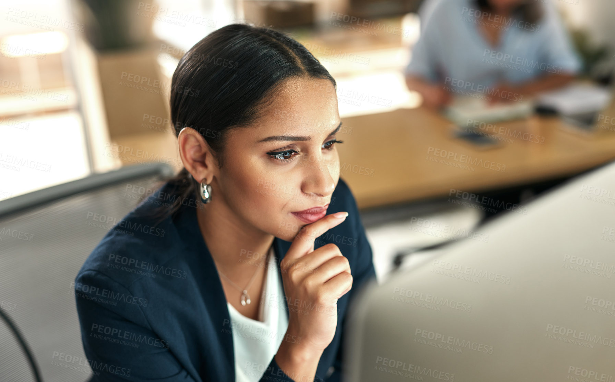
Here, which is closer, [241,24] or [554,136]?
[241,24]

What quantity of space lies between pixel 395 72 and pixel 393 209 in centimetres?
373

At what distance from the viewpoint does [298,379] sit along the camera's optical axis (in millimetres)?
673

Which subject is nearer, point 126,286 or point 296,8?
point 126,286

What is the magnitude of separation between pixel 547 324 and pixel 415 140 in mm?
1724

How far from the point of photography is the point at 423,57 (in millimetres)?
2365

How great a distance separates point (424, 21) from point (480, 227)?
7.80 ft

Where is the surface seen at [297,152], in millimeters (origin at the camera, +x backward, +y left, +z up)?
(-592, 11, 44)

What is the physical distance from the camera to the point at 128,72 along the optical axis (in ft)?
7.27

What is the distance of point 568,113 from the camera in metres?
2.03

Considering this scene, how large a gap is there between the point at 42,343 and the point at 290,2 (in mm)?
4882

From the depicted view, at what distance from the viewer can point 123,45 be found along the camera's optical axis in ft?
13.2

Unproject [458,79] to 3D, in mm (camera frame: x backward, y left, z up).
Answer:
(-2338, -692, 511)

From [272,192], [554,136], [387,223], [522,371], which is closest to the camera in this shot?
[522,371]

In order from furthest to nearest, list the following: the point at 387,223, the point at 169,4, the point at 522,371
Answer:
the point at 169,4, the point at 387,223, the point at 522,371

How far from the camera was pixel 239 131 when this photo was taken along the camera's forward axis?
2.06ft

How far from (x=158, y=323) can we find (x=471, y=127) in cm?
157

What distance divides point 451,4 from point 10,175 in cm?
305

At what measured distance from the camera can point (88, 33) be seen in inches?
158

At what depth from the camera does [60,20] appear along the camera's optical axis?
155 inches

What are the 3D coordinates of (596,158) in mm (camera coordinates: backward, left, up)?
(-1801, -1021, 114)

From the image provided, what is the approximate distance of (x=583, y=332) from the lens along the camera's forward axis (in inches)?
8.4
